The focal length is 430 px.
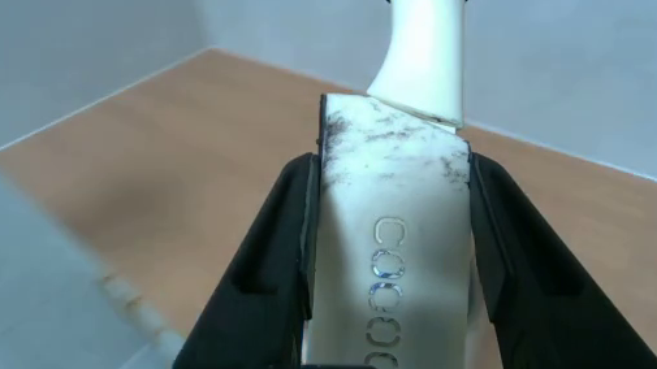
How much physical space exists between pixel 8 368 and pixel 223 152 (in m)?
0.795

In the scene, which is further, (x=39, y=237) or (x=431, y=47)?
(x=39, y=237)

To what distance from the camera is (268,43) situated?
1072 mm

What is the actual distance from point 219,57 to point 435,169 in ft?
3.749

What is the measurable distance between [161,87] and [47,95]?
0.244 meters

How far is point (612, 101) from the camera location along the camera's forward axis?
1.975 feet

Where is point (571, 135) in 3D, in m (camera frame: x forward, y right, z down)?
(0.675, 0.406, -0.081)

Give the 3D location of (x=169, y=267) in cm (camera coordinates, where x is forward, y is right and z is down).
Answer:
(66.3, -23.9, 12.5)

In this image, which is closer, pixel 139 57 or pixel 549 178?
pixel 549 178

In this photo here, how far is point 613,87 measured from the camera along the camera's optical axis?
1.934 feet

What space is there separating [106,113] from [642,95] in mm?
1083

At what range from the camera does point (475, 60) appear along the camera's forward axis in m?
0.712

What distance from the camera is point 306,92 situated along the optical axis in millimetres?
1005

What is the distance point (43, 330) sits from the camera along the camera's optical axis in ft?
3.696

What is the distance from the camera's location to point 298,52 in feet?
3.331

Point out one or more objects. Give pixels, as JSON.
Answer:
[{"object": "knife", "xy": [396, 256]}]

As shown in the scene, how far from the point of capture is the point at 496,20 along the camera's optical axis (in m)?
0.651

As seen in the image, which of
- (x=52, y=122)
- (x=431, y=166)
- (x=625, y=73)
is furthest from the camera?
(x=52, y=122)
